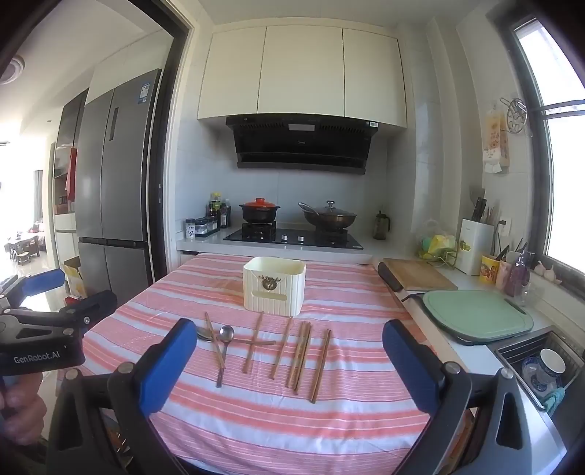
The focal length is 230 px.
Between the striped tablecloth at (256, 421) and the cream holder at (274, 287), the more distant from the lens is the cream holder.
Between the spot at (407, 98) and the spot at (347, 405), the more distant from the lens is the spot at (407, 98).
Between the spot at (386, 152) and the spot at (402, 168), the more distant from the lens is the spot at (386, 152).
